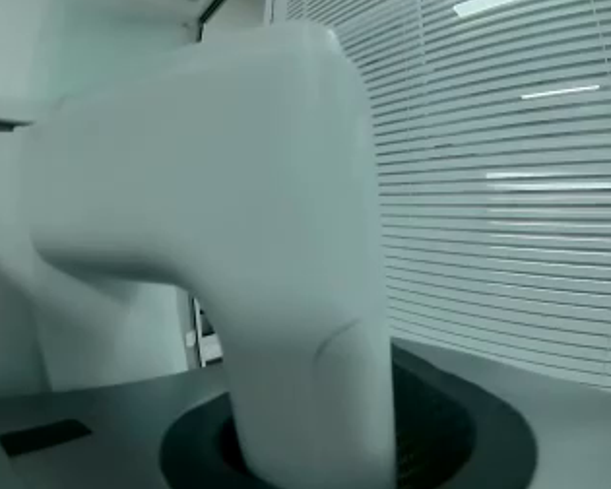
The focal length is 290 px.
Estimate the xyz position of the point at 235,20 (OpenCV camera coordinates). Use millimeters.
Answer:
(-523, -1438, 1599)

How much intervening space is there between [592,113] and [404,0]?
51.0cm

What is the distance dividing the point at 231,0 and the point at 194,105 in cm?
201.9

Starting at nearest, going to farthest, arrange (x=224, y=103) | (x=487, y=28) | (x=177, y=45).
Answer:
(x=224, y=103) < (x=487, y=28) < (x=177, y=45)

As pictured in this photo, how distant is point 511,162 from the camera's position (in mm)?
423

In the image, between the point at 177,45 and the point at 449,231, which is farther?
the point at 177,45

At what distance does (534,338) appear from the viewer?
0.430m

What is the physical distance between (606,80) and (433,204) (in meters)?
0.399

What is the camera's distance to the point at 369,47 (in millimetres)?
628

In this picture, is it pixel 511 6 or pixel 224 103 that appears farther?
pixel 511 6

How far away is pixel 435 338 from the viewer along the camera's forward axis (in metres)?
0.592

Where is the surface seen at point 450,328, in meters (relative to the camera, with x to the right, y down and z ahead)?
(0.294, 0.185, 0.561)

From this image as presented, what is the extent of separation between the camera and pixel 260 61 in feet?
0.209

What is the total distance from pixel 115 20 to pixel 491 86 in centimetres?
199.4

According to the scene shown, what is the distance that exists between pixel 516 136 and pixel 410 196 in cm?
25.5

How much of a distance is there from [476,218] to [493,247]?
0.065m

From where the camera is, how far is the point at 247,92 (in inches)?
2.56

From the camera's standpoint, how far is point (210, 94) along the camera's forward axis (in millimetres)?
67

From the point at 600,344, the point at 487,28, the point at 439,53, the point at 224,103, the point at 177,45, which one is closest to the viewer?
the point at 224,103

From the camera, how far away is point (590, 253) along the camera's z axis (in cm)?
34.1

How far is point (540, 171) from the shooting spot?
1.267 feet

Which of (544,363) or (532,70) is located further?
(544,363)

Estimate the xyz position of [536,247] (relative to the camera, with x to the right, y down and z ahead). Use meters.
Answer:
(0.394, 0.019, 0.413)
